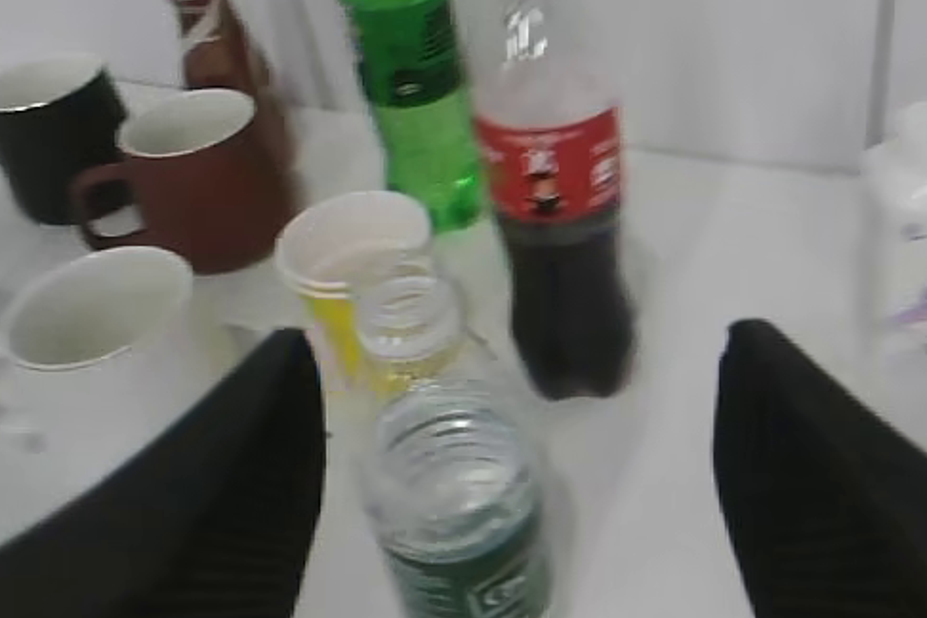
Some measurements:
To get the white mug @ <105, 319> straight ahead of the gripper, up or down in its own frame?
Down

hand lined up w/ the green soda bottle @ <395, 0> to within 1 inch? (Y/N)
N

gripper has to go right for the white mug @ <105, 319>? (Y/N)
N

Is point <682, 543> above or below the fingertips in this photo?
Below

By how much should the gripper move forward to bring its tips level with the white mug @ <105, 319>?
Around 11.6 inches

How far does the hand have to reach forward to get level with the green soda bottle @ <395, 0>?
Around 16.8 inches

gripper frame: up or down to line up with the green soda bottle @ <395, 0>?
Down

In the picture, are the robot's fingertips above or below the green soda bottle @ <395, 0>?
Below

